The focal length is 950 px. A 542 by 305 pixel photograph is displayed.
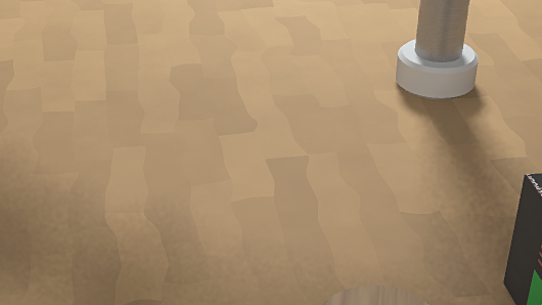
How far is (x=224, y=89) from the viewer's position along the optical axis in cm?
98.1

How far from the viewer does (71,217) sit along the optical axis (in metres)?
0.784

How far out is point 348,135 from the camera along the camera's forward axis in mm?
905

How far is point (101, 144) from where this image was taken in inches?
34.81

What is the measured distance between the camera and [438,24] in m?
0.941

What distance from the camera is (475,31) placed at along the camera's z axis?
1111 millimetres

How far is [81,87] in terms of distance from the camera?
982mm
